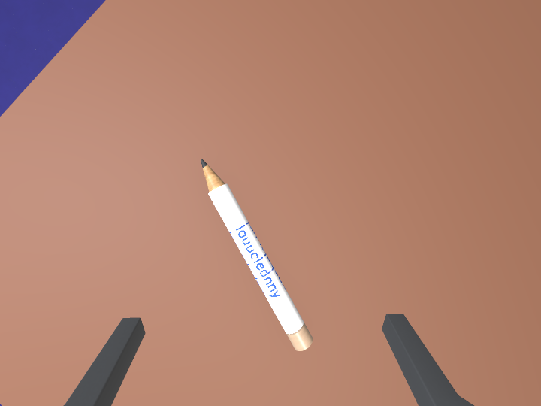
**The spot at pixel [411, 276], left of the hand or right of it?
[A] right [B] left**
A

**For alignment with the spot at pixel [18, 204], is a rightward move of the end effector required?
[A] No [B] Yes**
A

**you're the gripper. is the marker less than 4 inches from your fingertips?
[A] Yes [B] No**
A

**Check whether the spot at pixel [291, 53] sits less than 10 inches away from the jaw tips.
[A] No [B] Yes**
B

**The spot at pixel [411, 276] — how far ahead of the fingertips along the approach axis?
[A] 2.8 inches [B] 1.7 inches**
A

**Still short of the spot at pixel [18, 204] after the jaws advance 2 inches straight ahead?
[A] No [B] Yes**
B

